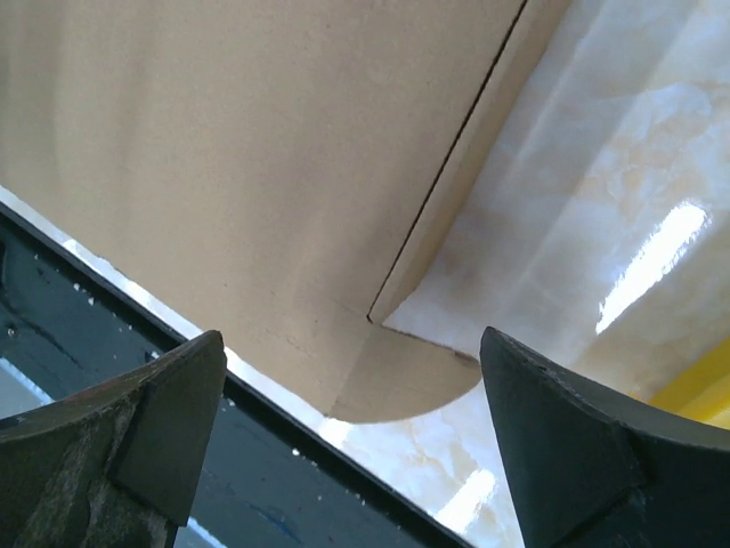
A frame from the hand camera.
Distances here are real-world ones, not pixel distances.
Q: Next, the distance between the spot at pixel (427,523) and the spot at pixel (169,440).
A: approximately 0.206 m
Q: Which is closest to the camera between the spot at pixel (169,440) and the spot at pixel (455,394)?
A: the spot at pixel (169,440)
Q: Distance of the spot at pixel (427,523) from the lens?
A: approximately 0.260 m
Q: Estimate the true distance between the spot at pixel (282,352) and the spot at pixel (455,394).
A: approximately 0.075 m
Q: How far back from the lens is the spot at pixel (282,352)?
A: approximately 0.193 m
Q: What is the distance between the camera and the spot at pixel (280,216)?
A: approximately 0.172 m
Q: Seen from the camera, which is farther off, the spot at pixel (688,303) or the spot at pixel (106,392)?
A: the spot at pixel (688,303)
